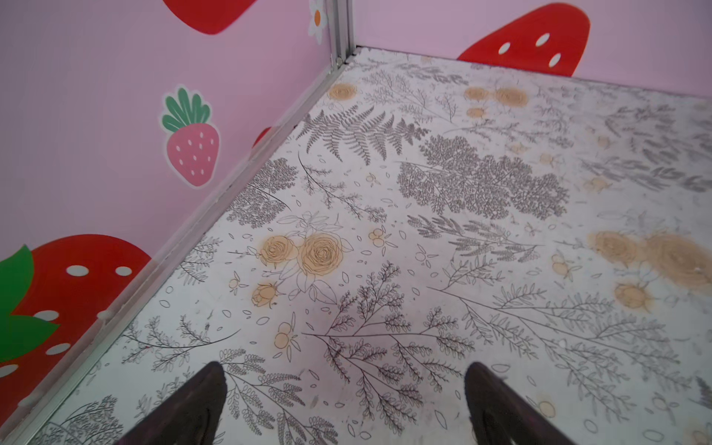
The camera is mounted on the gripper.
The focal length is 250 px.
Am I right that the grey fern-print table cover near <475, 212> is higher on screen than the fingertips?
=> yes
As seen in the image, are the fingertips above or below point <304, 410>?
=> above
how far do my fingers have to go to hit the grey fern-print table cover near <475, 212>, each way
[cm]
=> 11.7 centimeters right / 0.1 centimeters up / 14.5 centimeters forward
